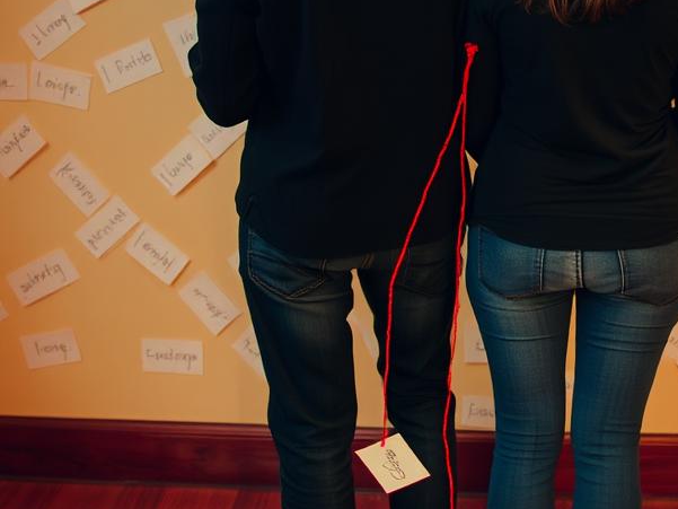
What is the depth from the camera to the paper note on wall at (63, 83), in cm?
203.9
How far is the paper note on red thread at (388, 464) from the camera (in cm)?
152.6
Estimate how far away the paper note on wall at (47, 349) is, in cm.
223.0
